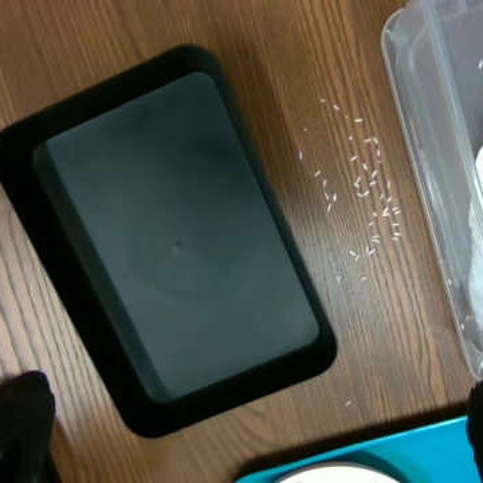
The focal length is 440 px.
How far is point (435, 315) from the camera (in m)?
0.38
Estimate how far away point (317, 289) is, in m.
0.38
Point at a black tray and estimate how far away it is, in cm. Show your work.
Position in the image: (129, 169)
Endpoints: (94, 86), (231, 407)
Size in pixels = sqrt((231 - 94)^2 + (407 - 86)^2) = 349 px
Real size ≈ 28.6 cm
Depth = focal length * real size / size in pixels = 440 * 28.6 / 349 = 36.1 cm
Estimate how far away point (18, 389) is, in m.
0.08
